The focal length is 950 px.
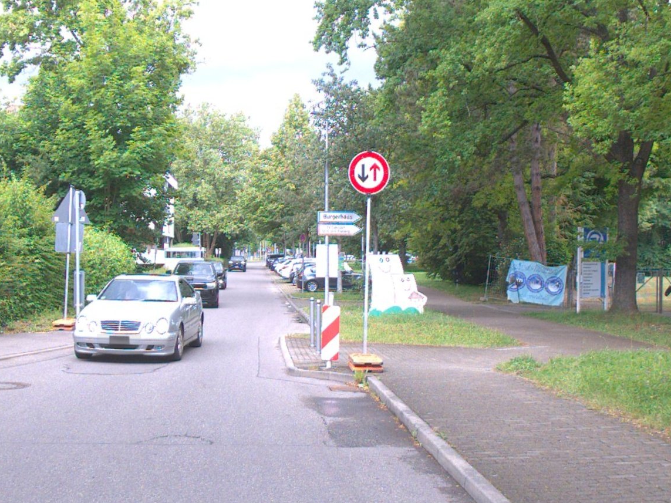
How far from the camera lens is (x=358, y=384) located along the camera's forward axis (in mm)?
12733

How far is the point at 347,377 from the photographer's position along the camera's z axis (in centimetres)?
1287

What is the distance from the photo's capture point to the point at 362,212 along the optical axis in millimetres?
33230

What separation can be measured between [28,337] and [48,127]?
763 inches

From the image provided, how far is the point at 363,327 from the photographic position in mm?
23099

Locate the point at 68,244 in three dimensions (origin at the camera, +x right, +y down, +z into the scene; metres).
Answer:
(-5.72, -0.15, 20.08)

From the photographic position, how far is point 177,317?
15.5m

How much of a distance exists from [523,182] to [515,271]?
3.89m

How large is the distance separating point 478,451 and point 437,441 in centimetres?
68

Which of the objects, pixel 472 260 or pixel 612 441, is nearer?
pixel 612 441

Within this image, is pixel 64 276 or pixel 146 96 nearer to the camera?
pixel 64 276

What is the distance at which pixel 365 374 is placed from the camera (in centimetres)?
1272

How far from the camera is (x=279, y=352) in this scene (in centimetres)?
1708

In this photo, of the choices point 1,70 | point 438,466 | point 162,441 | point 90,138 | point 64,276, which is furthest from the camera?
point 1,70

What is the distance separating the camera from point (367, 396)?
450 inches

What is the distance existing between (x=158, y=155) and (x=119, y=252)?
7.82 meters

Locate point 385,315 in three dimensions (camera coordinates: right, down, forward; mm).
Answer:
(1329, 1632, 25501)

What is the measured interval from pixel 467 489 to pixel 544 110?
23796 mm

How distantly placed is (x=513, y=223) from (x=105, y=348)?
32808 millimetres

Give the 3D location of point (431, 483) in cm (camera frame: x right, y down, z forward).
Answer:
(69, 160, 688)

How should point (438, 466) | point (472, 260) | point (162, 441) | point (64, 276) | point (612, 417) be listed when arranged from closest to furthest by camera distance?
point (438, 466) < point (162, 441) < point (612, 417) < point (64, 276) < point (472, 260)

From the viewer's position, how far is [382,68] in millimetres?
28338
